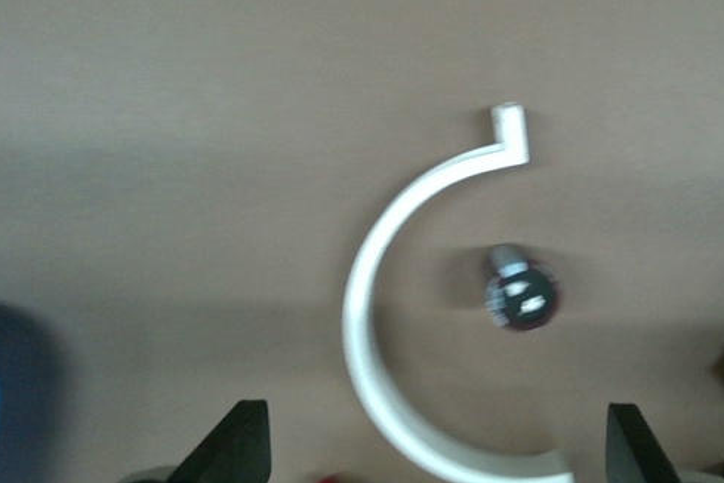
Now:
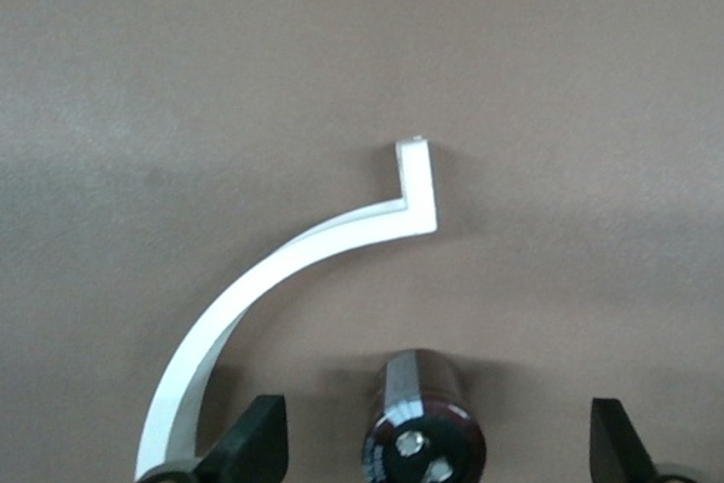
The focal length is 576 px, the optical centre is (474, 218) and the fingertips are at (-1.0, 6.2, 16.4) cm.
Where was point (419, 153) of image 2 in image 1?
[514, 114]
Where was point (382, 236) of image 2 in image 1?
[489, 167]
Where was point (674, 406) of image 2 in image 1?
[683, 284]
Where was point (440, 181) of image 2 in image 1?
[523, 131]
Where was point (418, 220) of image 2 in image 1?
[513, 156]
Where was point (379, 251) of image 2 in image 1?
[484, 178]
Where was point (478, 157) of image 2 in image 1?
[550, 114]
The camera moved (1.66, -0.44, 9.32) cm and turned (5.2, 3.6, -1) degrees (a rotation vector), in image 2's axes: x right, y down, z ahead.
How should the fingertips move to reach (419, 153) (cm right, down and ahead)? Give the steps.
Same point in image 1: (514, 114)
Lens distortion: small
Without the rotation = (514, 114) rotated by (-5.2, -3.6, 1) degrees = (479, 168)
Disparity in x = 479 − 419 = 60 px
Pixels from centre = 479 − 474 = 5 px
Depth = (focal length × move right − pixels from centre × move ahead) / disparity = (576 × 1.66 − 5 × 9.32) / 60 = (956.16 − 46.6) / 60 = 909.56 / 60 = 15.2 cm
Right of the camera = (x − centre x) × depth / focal length = (419 − 474) × 15.2 / 576 = -1.5 cm
Down from the camera = (y − centre y) × depth / focal length = (153 − 218) × 15.2 / 576 = -1.7 cm
Offset = (right, down, depth) − fingertips = (-1.5, -1.7, 15.2) − (-1.0, 6.2, 16.4) = (-0.5, -7.9, -1.2) cm
If I closed now, would that point be between the fingertips? no
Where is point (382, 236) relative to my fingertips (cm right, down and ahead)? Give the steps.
Same point in image 1: (489, 167)
Lens distortion: small
Without the rotation = (489, 167) rotated by (-5.2, -3.6, 1) degrees = (453, 219)
Disparity in x = 453 − 382 = 71 px
Pixels from centre = 453 − 474 = -21 px
Depth = (focal length × move right − pixels from centre × move ahead) / disparity = (576 × 1.66 − (-21) × 9.32) / 71 = (956.16 − (-195.72)) / 71 = 1151.88 / 71 = 16.2 cm
Right of the camera = (x − centre x) × depth / focal length = (382 − 474) × 16.2 / 576 = -2.6 cm
Down from the camera = (y − centre y) × depth / focal length = (236 − 218) × 16.2 / 576 = 0.5 cm
Offset = (right, down, depth) − fingertips = (-2.6, 0.5, 16.2) − (-1.0, 6.2, 16.4) = (-1.6, -5.7, -0.2) cm
If I closed now, would that point be between the fingertips? no
